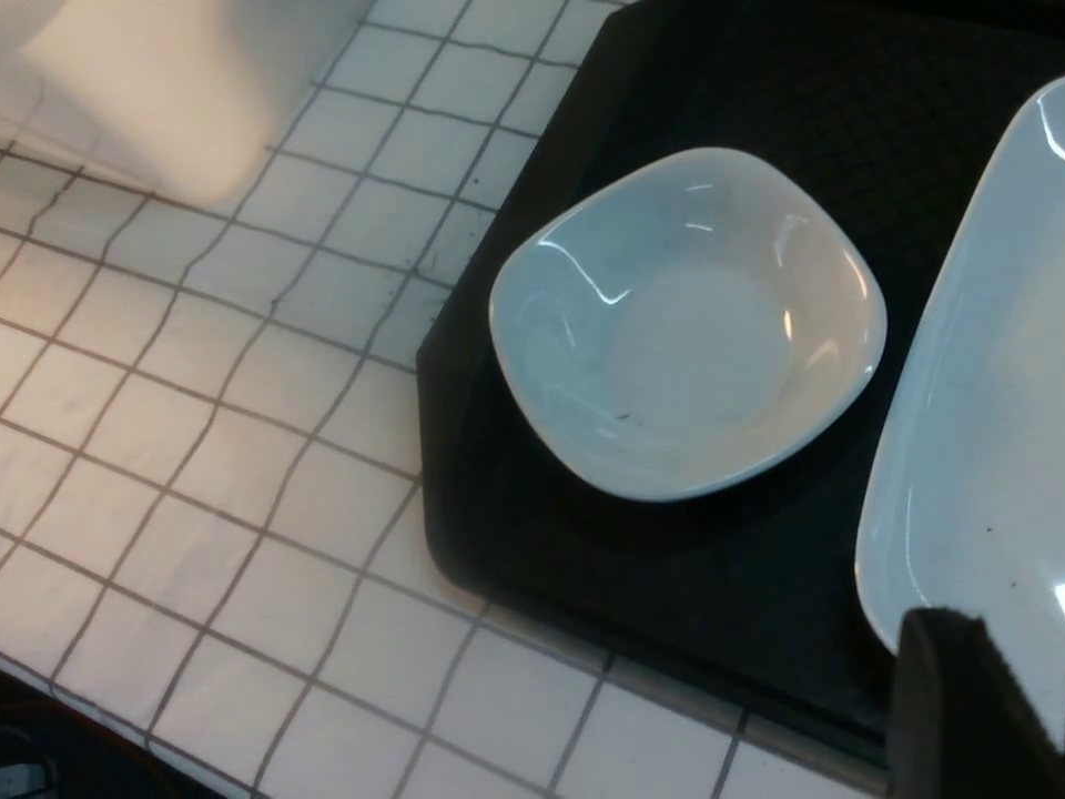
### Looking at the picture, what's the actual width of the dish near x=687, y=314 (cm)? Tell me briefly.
Measured across, the dish near x=687, y=314 comes to 13.0cm.

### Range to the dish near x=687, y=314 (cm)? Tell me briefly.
The dish near x=687, y=314 has a depth from the camera of 38.3cm.

